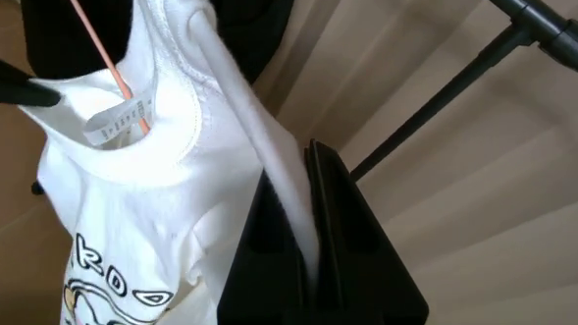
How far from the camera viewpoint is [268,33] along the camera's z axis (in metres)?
0.69

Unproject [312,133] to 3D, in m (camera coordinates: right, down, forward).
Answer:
(0.064, -0.083, 0.889)

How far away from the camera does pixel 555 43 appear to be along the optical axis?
12.27 inches

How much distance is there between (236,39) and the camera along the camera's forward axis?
2.286ft

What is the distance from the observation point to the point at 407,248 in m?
0.93

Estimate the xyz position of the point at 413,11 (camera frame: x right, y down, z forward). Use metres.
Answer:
(0.230, -0.281, 0.592)

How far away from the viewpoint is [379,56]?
2.199ft

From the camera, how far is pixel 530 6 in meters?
0.31

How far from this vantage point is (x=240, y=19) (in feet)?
2.17

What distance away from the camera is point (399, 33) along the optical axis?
62.5 centimetres

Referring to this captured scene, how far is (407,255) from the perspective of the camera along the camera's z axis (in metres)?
0.94
